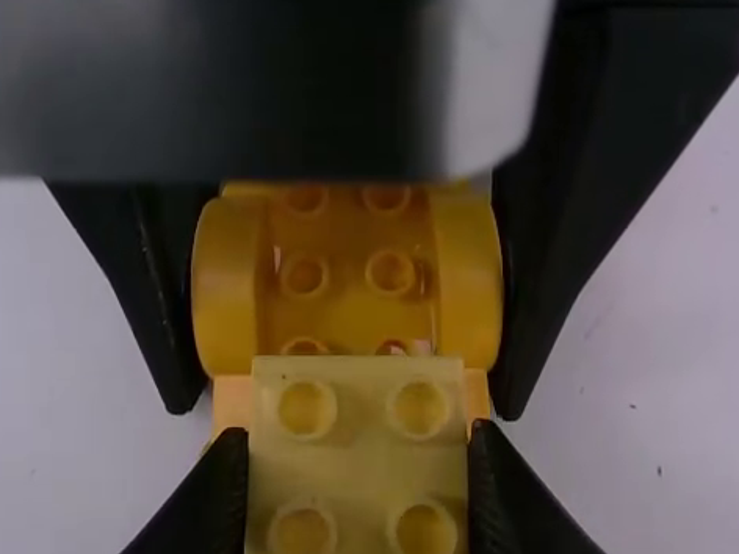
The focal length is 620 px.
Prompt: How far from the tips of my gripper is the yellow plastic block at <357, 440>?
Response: 0.7 centimeters

